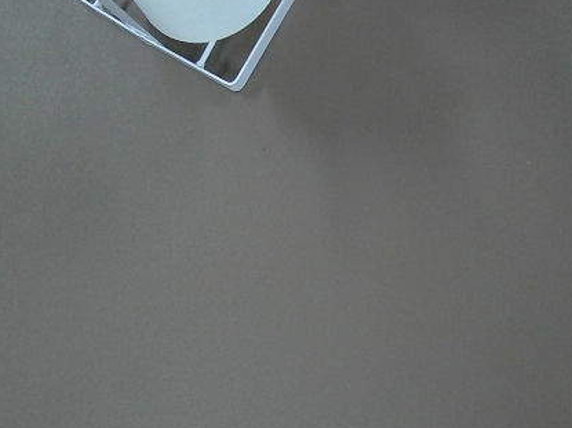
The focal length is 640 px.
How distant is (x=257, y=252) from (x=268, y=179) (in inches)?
1.72

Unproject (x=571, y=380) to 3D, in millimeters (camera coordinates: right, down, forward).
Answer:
(155, 91, 342)

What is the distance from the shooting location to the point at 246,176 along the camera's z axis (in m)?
0.38

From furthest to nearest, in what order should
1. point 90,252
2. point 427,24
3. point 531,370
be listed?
1. point 90,252
2. point 427,24
3. point 531,370

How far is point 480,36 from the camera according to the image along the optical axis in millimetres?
366

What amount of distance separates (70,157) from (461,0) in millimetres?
255

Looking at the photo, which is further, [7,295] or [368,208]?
[7,295]

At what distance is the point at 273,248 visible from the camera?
378 mm

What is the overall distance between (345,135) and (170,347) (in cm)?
16.2

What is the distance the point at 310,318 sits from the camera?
14.59 inches

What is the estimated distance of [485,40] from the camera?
36.5 centimetres

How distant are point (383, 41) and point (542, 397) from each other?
0.724 feet

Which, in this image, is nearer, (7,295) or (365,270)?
(365,270)

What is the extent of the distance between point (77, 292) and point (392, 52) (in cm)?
23.7

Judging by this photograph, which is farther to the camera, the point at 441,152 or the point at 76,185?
the point at 76,185

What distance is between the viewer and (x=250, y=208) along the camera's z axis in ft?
1.25

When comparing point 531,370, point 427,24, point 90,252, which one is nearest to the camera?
point 531,370

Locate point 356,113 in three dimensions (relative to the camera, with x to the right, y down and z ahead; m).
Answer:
(0.042, -0.060, 0.376)

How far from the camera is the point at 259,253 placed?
14.92 inches

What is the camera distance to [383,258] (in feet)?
1.20

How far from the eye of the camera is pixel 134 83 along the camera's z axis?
40.2 cm

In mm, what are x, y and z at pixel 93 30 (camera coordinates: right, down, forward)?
(-121, -116, 410)

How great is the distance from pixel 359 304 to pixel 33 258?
20.1 centimetres
